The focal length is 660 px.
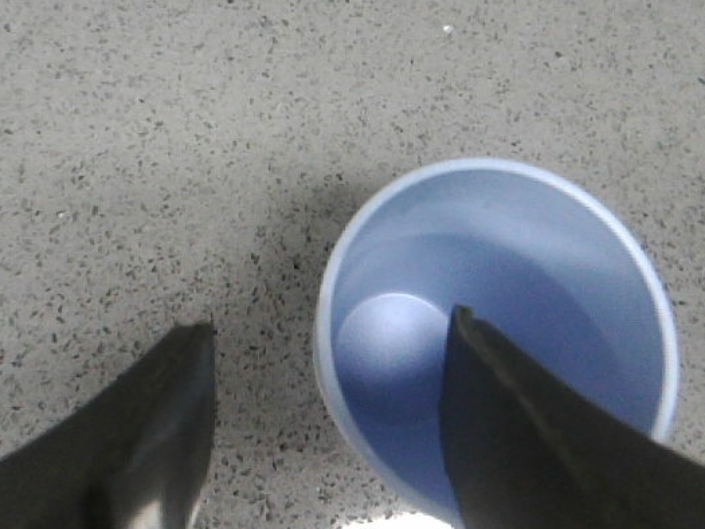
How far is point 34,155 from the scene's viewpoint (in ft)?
0.798

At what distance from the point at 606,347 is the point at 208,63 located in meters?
0.183

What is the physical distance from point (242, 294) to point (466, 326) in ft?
0.468

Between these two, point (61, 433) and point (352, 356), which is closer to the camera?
point (61, 433)

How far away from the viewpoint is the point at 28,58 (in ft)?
0.822

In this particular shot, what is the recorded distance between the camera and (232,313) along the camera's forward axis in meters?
0.242

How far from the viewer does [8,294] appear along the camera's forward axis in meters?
0.232

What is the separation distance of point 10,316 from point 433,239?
0.492ft

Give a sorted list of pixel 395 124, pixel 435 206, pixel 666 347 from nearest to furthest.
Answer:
pixel 666 347
pixel 435 206
pixel 395 124

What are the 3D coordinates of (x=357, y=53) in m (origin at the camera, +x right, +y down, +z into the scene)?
(0.002, -0.089, 0.271)

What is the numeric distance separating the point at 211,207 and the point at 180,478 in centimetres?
16.2

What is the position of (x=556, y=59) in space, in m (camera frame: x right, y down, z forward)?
(0.088, -0.088, 0.283)

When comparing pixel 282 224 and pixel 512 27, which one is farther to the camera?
pixel 512 27

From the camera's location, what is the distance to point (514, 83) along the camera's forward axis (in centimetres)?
27.7

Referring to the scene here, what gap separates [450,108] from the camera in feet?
0.889

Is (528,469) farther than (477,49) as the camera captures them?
No

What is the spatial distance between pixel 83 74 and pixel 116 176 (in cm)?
4.5

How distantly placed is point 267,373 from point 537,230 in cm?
11.3

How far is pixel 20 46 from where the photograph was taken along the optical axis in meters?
0.251

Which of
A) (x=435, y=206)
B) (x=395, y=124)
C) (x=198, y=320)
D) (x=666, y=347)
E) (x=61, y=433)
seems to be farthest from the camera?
(x=395, y=124)

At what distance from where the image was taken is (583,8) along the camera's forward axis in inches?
11.42

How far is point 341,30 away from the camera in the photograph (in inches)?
10.70

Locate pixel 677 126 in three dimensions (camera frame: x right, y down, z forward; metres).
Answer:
(0.138, -0.059, 0.283)
